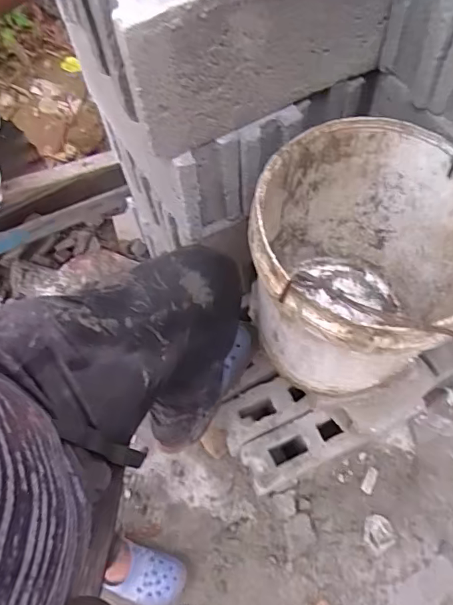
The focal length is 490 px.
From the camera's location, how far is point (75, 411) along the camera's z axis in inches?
22.39

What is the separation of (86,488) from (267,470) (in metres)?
0.529

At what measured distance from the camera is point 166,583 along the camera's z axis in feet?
3.989

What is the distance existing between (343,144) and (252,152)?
12.8 cm

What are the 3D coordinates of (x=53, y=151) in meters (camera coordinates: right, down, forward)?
(-0.507, -0.450, 1.447)

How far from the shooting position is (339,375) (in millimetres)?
713

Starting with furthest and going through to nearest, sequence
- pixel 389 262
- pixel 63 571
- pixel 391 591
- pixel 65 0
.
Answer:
pixel 391 591 → pixel 389 262 → pixel 65 0 → pixel 63 571

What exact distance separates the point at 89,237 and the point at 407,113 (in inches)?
45.26

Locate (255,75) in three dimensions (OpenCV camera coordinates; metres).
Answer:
(0.035, -0.270, 0.559)

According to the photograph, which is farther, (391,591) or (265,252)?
(391,591)

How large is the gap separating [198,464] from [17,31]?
1.430 meters

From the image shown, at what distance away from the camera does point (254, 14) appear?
0.480m

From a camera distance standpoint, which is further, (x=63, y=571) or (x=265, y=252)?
(x=265, y=252)

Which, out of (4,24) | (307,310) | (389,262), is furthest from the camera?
(4,24)

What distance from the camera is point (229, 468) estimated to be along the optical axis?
1357 millimetres

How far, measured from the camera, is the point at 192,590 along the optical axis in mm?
1260

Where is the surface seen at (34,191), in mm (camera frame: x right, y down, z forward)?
(-489, -288, 1265)

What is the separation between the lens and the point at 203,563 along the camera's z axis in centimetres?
128.2

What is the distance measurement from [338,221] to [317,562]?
0.919 m

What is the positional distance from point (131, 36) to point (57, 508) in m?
0.410

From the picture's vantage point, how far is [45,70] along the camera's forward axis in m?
1.549

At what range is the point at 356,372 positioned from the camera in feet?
2.251

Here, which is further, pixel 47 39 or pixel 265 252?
pixel 47 39
